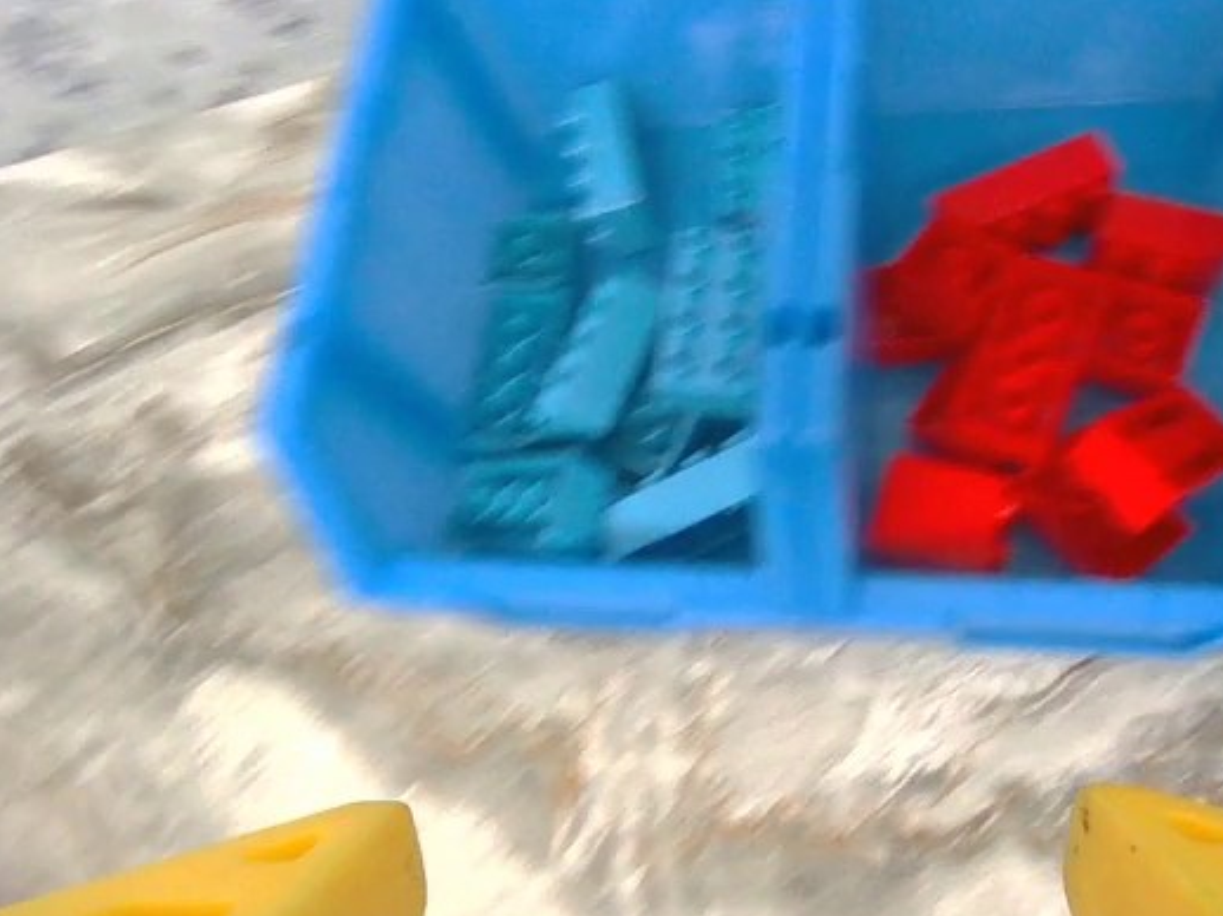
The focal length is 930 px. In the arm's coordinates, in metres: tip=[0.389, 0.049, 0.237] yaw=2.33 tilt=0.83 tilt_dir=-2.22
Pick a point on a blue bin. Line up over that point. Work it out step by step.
Blue bin: at (825, 593)
Spot straight below the gripper: (867, 839)
Offset right in the image: about -0.003 m
Offset up in the image: about 0.065 m
Image right, in the arm's axes = (cos(yaw), sin(yaw)) = (cos(2.33), sin(2.33)) = (-0.688, 0.725)
Image up, in the arm's axes = (-sin(yaw), cos(yaw)) = (-0.725, -0.688)
Move = offset right * image right + offset up * image up = -0.003 * (-0.688, 0.725) + 0.065 * (-0.725, -0.688) = (-0.045, -0.047) m
Target = tip + move = (0.389, 0.049) + (-0.045, -0.047) = (0.344, 0.002) m
Distance to move = sqrt((-0.045)^2 + (-0.047)^2) = 0.065 m
Lined up to begin with (within 0.02 m)? 0.065 >= 0.02, so no
